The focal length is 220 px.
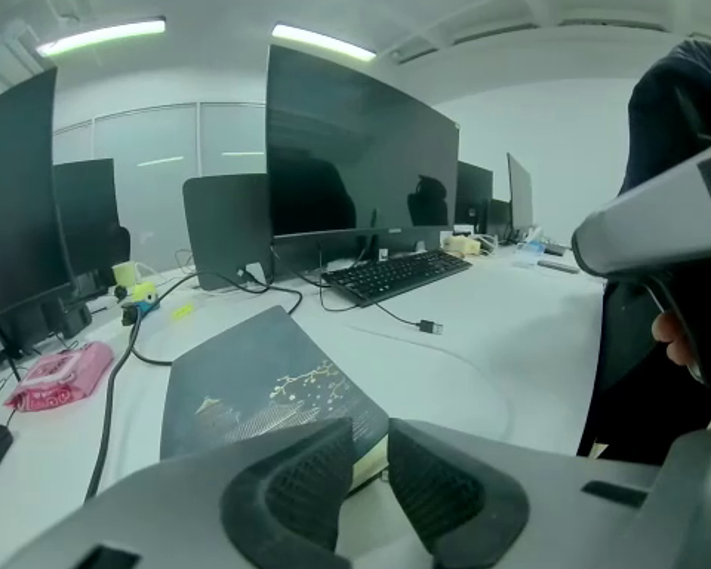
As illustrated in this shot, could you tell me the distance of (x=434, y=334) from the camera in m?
0.280

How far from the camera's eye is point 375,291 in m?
0.400

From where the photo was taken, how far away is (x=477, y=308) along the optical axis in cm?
34.9

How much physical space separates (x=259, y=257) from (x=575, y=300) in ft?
2.357

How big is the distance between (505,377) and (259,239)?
1.705ft

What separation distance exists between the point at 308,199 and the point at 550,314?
485 millimetres

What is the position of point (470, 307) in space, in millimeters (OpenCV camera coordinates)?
(198, 37, 358)

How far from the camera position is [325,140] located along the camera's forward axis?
401 millimetres

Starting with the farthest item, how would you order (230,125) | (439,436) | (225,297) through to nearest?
(230,125) > (225,297) > (439,436)

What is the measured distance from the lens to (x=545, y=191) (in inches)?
82.30

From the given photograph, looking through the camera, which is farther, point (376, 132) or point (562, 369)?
point (376, 132)

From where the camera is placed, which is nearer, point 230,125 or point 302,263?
point 302,263

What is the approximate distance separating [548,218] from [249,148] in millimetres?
3742

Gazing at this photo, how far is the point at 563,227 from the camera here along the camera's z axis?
6.521 feet

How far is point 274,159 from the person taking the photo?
357 millimetres

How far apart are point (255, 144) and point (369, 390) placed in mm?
3336

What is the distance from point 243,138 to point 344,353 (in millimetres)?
3276

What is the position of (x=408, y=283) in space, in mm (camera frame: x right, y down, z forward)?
(106, -3, 447)

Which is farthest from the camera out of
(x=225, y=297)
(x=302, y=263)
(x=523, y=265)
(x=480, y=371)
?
(x=523, y=265)

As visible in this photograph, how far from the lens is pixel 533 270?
24.26 inches

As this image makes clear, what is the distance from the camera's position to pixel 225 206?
17.34 inches

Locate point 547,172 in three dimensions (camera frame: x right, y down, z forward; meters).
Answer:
(2.225, -1.393, 2.031)

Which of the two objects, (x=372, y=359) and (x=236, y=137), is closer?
(x=372, y=359)
